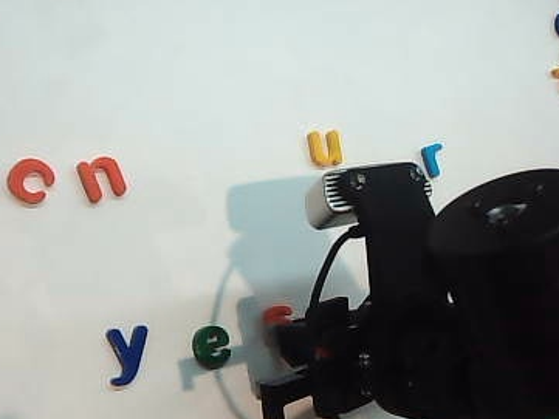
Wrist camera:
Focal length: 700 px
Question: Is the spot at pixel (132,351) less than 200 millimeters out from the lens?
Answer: No.

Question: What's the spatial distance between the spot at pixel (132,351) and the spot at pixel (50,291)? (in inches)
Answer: 2.2 inches.

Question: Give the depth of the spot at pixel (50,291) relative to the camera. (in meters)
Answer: 0.384 meters.

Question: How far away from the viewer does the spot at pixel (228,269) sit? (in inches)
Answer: 17.1 inches.

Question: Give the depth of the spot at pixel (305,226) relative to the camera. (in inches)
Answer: 18.4 inches.

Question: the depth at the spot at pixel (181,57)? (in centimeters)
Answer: 44.9 centimeters.

